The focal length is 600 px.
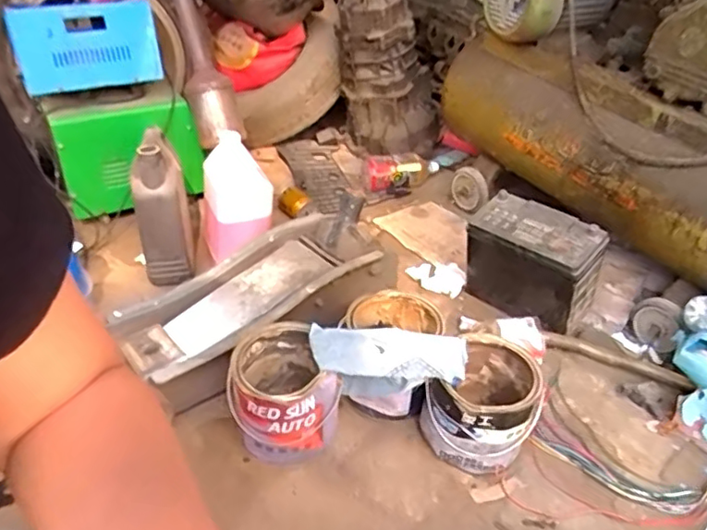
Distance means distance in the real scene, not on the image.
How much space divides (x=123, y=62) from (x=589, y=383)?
1197mm

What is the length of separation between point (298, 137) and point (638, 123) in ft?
3.550

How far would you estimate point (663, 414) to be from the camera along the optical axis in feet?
3.250

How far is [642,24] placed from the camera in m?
1.195

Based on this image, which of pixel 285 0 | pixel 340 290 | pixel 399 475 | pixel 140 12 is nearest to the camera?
pixel 399 475

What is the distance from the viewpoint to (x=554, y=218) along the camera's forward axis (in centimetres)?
114.7

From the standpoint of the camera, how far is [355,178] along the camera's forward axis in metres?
1.702

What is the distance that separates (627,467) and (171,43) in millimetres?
1428

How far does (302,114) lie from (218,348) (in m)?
0.975

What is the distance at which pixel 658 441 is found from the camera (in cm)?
96.2

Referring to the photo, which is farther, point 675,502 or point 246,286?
point 246,286

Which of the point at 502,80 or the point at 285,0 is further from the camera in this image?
the point at 285,0

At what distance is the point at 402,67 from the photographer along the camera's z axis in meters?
1.686

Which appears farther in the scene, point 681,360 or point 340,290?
point 340,290

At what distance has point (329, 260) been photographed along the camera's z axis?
1.176 metres

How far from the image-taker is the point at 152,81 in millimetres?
1372

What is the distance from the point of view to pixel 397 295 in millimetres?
1034

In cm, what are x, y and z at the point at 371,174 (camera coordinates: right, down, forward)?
(4.8, -24.8, 165.8)

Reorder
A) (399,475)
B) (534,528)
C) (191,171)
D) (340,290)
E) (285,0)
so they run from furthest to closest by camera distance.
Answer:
(285,0), (191,171), (340,290), (399,475), (534,528)

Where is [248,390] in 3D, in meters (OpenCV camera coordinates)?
(-0.147, 0.175, 0.841)

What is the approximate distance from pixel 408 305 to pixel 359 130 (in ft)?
3.049

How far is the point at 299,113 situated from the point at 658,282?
1.065 meters

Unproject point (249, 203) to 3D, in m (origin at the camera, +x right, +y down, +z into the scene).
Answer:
(-0.214, -0.127, 1.243)
